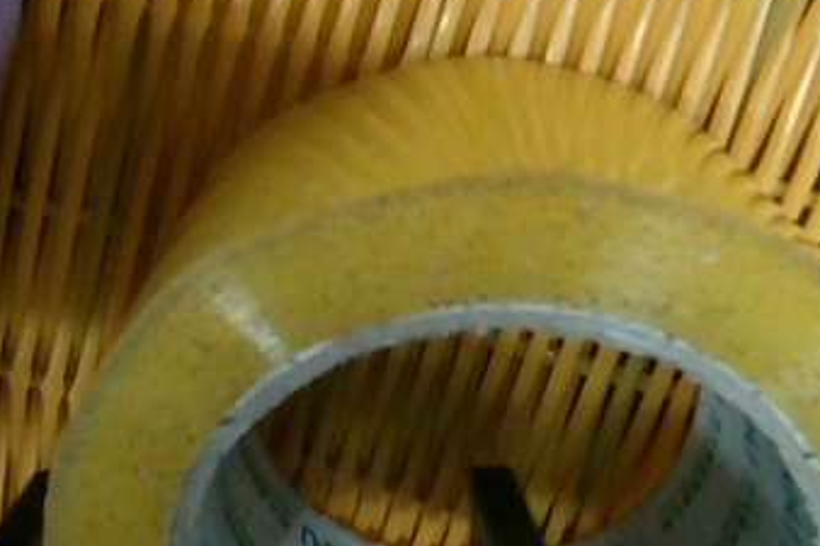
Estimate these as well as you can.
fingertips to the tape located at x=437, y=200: 4 inches
